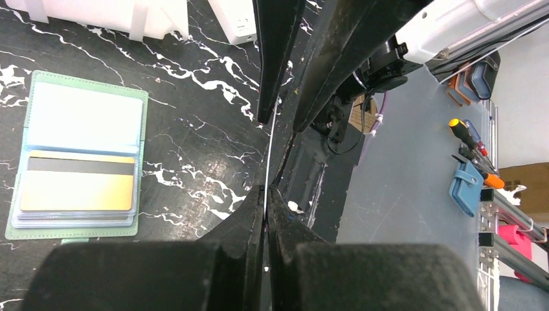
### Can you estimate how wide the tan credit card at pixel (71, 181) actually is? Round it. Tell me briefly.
About 2 inches across.

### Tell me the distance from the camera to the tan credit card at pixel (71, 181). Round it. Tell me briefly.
10 inches, roughly.

